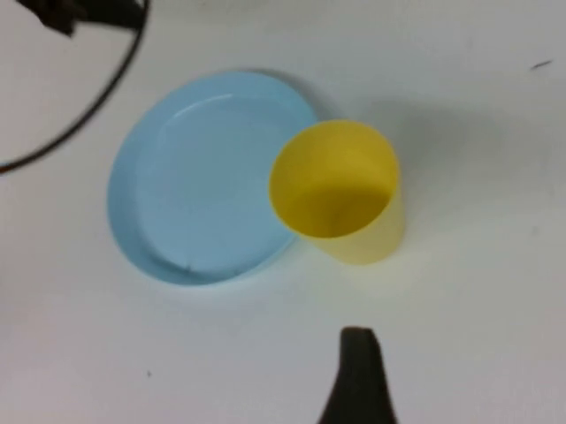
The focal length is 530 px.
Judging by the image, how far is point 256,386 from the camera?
39.0 cm

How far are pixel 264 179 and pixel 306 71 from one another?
108 millimetres

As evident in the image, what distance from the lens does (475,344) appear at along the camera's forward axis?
34.9 centimetres

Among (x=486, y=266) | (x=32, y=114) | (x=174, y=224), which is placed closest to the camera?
(x=486, y=266)

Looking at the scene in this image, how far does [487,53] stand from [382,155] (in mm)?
152

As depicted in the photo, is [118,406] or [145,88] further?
[145,88]

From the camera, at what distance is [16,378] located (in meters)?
0.47

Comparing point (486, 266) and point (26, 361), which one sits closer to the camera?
point (486, 266)

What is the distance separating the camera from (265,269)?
41.6 cm

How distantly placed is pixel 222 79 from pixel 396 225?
9.02 inches

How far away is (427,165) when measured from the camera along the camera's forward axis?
0.40 m

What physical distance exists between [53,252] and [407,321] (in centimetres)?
32.7

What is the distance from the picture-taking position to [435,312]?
1.196 ft

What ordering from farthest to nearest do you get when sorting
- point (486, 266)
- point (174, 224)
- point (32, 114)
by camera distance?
point (32, 114)
point (174, 224)
point (486, 266)

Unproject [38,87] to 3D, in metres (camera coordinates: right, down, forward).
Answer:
(-0.261, -0.145, 0.594)

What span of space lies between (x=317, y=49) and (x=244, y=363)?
0.28 metres

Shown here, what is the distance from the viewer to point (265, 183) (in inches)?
17.32

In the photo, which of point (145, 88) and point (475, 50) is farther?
point (145, 88)

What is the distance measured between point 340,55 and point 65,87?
0.30m

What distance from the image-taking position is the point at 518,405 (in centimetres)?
32.9

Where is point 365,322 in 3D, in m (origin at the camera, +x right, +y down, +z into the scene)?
(0.063, 0.074, 0.378)

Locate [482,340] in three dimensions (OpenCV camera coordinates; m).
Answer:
(0.134, 0.080, 0.349)

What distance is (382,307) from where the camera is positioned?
37.7 cm
